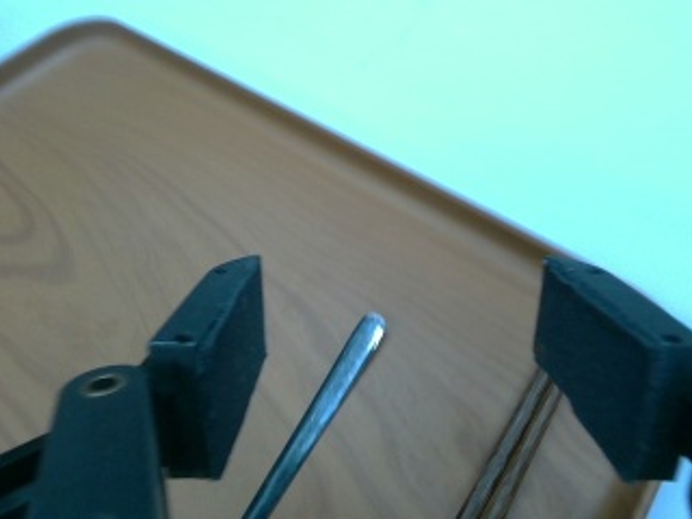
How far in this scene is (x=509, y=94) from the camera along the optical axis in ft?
0.78

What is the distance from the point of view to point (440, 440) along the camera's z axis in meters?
0.15

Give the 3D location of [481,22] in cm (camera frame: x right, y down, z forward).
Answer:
(7.9, -13.8, 27.0)

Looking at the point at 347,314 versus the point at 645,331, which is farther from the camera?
the point at 347,314

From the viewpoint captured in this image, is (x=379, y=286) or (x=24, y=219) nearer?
(x=379, y=286)

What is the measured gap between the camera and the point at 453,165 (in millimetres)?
217

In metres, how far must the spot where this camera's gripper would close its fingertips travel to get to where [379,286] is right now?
0.07

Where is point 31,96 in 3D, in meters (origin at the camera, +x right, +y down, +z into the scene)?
(-0.187, -0.097, 0.282)

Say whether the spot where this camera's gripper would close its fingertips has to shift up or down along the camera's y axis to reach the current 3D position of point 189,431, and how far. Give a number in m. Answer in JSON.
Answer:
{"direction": "down", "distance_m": 0.019}

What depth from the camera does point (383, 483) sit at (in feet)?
0.49

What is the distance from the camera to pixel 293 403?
167 millimetres

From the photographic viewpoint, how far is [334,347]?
176mm

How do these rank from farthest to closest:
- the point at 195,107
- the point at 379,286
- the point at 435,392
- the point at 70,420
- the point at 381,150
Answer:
the point at 195,107
the point at 381,150
the point at 379,286
the point at 435,392
the point at 70,420

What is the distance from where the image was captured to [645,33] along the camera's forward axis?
24.8 cm

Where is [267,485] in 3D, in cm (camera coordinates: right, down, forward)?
(-2.6, 7.4, 15.4)

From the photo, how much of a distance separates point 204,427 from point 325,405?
0.10m

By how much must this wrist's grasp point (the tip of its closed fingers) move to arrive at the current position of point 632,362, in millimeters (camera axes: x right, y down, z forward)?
(32, 9, -41)

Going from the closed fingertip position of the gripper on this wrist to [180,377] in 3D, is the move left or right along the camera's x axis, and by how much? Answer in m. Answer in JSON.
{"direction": "left", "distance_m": 0.036}

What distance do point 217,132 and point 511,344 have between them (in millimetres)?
177

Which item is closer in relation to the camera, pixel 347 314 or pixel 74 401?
pixel 74 401

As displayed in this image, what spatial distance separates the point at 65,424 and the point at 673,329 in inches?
3.38

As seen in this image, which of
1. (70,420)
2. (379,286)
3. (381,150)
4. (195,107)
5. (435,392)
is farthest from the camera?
(195,107)

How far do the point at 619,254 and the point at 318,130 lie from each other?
0.464 ft

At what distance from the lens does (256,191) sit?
22.1 centimetres

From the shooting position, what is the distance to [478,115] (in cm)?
23.2

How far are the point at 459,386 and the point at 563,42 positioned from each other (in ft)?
0.67

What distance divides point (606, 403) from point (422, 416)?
88 millimetres
